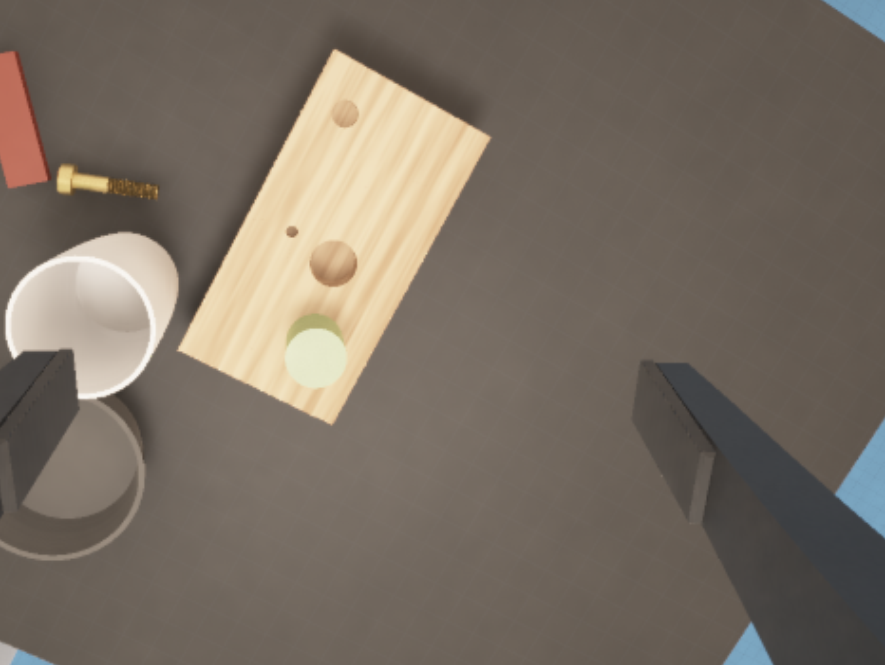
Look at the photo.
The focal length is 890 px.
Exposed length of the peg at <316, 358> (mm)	30
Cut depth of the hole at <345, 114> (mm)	7
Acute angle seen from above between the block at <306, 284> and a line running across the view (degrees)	61
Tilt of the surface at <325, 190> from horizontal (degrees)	0
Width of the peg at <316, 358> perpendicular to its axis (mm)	27
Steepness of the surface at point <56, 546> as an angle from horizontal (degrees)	79
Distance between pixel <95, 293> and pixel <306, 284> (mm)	114
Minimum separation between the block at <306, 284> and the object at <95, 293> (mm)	9
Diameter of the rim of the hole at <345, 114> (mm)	12
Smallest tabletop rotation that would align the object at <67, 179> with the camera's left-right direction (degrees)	10
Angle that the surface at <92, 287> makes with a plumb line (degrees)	90
